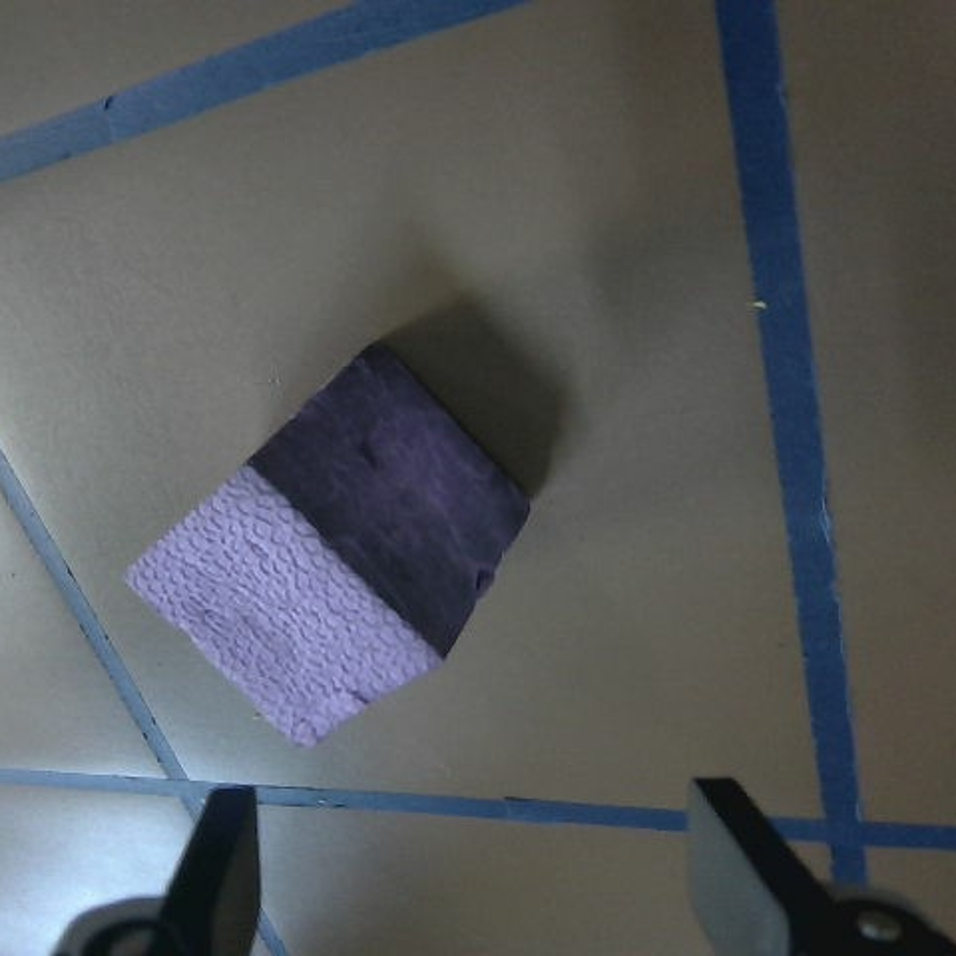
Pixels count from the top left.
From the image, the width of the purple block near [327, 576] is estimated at 5.2 cm.
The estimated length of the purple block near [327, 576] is 7.9 cm.
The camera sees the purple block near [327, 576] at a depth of 17.6 cm.
